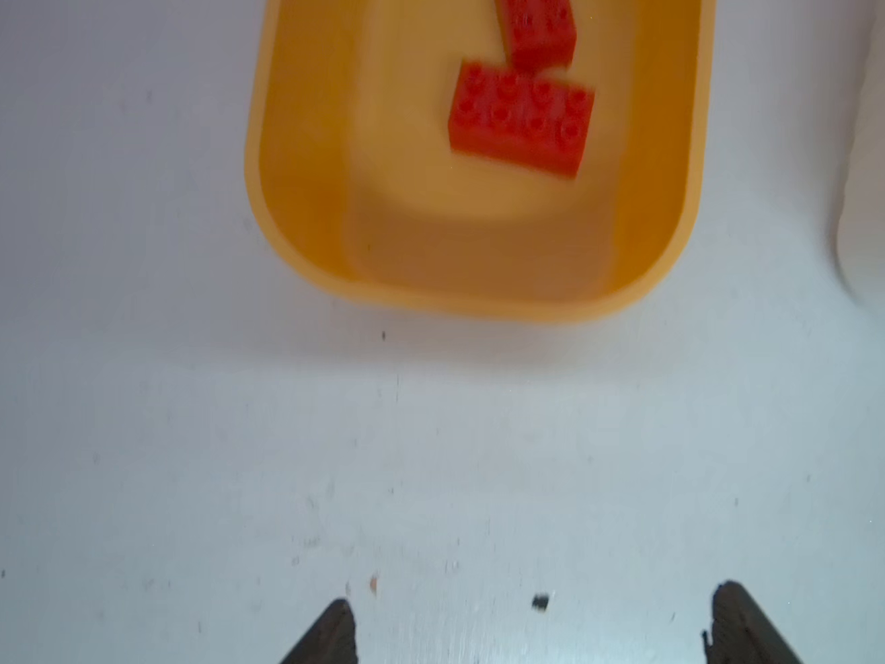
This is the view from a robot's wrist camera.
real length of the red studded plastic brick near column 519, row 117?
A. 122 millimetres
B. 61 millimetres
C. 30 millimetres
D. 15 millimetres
B
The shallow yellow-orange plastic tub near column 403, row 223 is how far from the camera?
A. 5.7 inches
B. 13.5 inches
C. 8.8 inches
C
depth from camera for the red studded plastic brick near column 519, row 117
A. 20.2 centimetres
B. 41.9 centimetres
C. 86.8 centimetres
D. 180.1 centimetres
A
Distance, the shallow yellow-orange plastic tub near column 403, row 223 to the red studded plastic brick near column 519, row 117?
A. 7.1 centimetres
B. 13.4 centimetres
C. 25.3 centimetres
A
